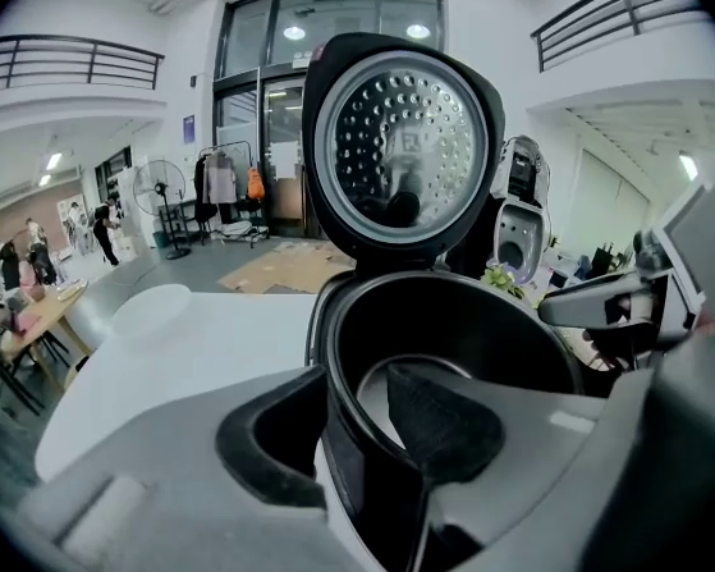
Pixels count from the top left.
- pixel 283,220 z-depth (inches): 116
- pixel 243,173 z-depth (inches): 95
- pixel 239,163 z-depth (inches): 91
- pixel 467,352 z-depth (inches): 7
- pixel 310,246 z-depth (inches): 108
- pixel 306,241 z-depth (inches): 116
